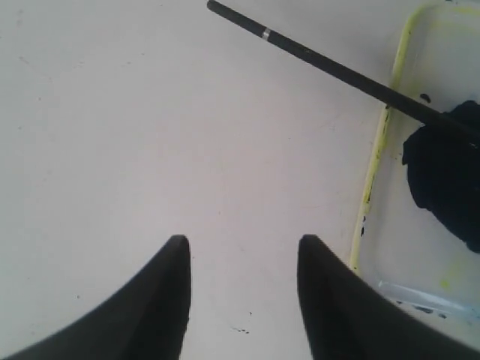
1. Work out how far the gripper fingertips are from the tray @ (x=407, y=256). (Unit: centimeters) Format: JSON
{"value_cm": 23.7}
